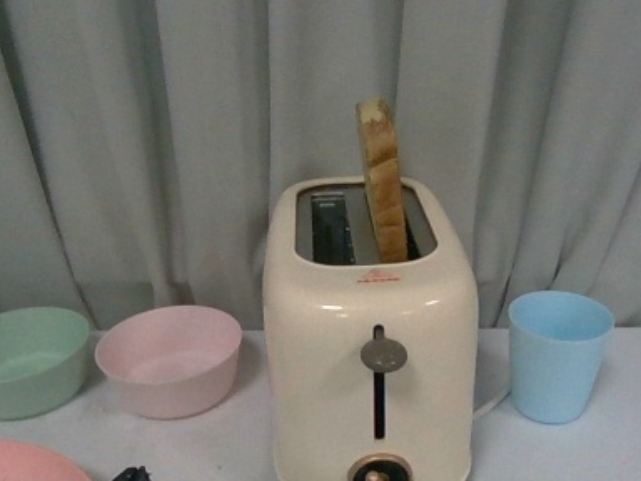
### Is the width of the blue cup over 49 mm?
yep

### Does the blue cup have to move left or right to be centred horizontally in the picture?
left

